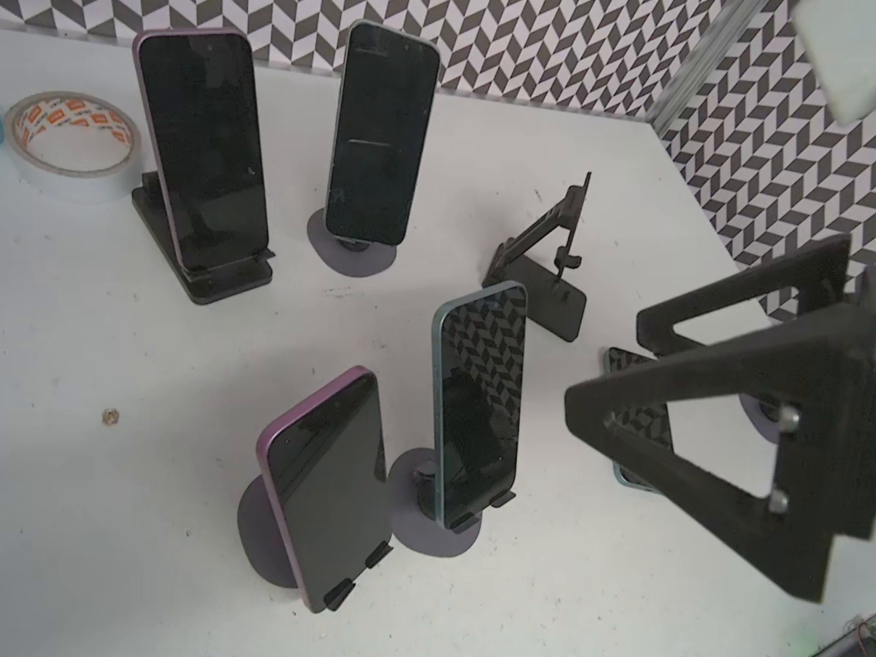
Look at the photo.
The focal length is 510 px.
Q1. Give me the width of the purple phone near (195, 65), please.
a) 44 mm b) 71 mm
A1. b

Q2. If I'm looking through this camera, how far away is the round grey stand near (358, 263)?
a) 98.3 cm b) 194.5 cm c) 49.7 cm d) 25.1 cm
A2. c

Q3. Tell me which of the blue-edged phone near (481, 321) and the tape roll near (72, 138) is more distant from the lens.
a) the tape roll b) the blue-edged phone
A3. a

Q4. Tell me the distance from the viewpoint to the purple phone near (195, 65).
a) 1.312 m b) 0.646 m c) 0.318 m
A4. c

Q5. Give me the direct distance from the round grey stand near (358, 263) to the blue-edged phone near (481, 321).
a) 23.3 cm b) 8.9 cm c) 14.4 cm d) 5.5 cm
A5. a

